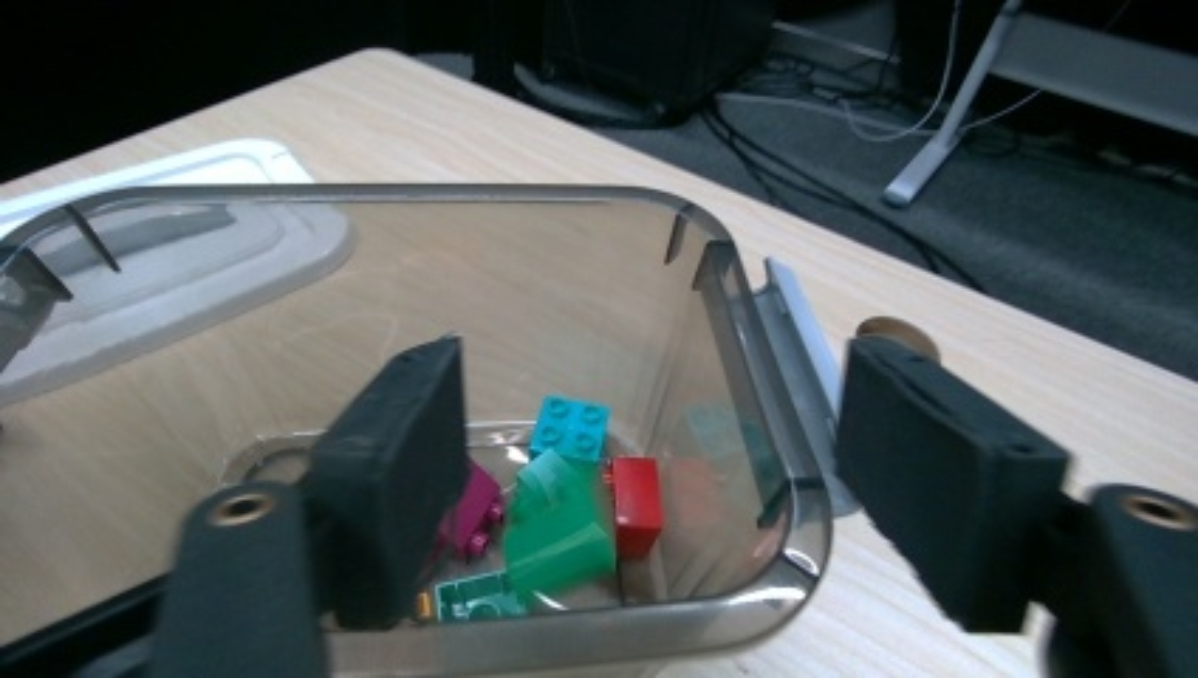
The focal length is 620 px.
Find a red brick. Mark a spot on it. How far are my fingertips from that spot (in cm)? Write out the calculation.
Where the fingertips would meet: at (646, 385), depth ~ 11.2 cm
Red brick: at (639, 504), depth ~ 24.9 cm
Forward = object depth - fingertip depth = 24.9 - 11.2 = 13.7 cm
Right of the fingertips ~ 0.9 cm
Down from the fingertips ~ 5.8 cm
Distance = sqrt(forward**2 + right**2 + down**2) = sqrt(13.7**2 + 0.9**2 + 5.8**2) = 14.9 cm
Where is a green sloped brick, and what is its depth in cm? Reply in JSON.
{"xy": [558, 532], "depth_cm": 23.8}
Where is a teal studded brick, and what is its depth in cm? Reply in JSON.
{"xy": [569, 425], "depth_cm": 28.4}
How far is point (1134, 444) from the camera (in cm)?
33.1
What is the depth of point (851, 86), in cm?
206.7
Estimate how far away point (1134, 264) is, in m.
1.512
